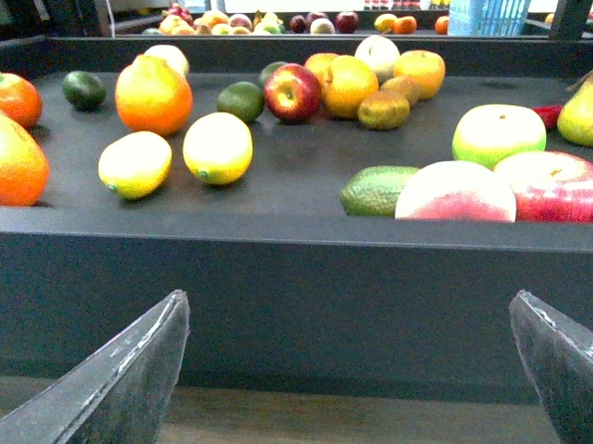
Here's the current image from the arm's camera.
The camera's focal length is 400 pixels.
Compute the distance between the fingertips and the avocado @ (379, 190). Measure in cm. The fingertips are 21.3 centimetres from the avocado @ (379, 190).
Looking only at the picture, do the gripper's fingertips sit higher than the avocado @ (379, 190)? No.
